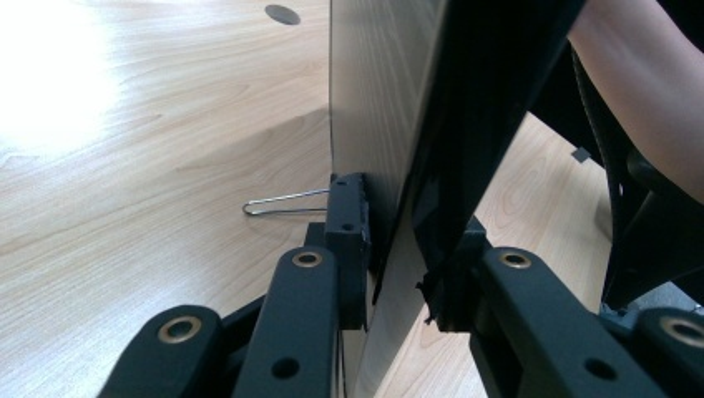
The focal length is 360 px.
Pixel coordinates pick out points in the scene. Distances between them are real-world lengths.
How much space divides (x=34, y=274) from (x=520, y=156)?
1.670 ft

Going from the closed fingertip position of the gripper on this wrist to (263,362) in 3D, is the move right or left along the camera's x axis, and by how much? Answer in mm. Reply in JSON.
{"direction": "left", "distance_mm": 23}

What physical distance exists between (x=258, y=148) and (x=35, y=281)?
17.9cm

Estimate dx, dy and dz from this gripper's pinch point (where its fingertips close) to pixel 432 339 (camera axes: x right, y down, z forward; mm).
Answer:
(51, 98, 154)

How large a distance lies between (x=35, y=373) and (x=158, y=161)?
0.153 meters

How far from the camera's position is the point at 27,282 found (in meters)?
0.198

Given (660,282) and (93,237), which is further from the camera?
(660,282)

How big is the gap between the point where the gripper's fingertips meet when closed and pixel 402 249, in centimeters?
4.0

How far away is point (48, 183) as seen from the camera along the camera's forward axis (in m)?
0.236

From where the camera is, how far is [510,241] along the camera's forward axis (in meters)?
0.371

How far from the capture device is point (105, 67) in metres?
0.315

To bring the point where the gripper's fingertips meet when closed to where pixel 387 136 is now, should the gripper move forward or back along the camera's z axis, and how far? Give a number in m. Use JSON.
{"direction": "back", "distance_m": 0.039}

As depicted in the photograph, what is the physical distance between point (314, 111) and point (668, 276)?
45.0 centimetres

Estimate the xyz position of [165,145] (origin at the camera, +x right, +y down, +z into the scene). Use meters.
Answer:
(-0.149, -0.043, 0.288)

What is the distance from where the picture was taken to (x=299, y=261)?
7.6cm

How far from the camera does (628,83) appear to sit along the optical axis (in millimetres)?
326

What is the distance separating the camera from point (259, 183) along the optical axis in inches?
11.77

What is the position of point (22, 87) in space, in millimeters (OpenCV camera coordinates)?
(-250, -85, 272)

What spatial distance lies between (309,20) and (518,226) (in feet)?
1.266

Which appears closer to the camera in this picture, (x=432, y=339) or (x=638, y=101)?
(x=432, y=339)

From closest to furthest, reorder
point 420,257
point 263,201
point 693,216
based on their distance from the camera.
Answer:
point 420,257
point 263,201
point 693,216

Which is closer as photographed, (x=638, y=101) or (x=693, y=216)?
(x=638, y=101)

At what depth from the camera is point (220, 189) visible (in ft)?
0.923

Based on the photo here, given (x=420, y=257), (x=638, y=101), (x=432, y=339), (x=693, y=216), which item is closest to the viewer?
(x=420, y=257)

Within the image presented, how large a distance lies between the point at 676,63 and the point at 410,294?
0.373 m

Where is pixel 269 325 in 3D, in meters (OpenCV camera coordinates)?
(-0.013, 0.021, 0.058)

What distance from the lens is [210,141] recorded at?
30.7 centimetres
